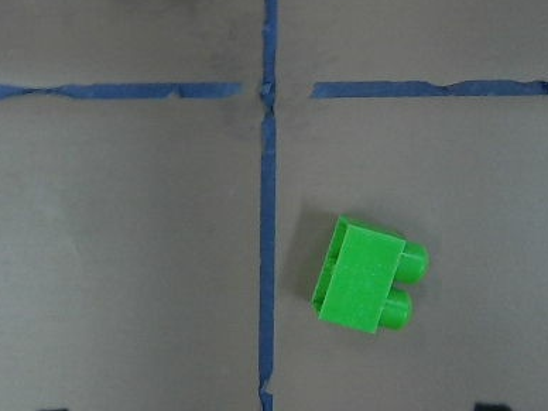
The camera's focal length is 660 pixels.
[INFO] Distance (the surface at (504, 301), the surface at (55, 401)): 31.0 centimeters
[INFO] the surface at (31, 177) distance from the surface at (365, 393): 26.6 centimeters
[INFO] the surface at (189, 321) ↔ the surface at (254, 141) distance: 12.8 centimeters
